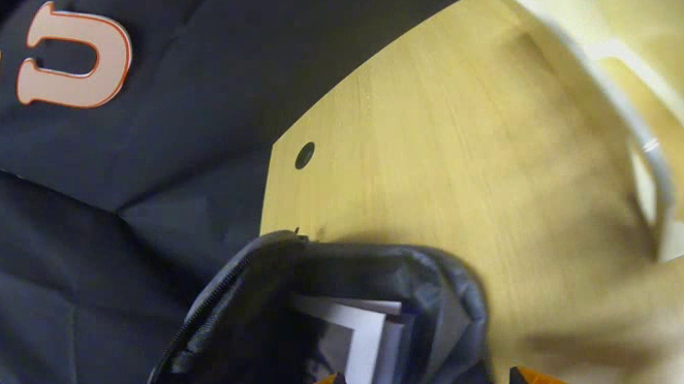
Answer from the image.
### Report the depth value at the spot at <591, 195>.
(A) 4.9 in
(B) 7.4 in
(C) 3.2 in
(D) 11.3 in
B

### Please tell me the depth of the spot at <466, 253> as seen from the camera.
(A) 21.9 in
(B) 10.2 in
B

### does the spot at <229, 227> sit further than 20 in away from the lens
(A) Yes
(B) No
A

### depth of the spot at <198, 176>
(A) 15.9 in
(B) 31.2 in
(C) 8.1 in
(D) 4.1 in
B

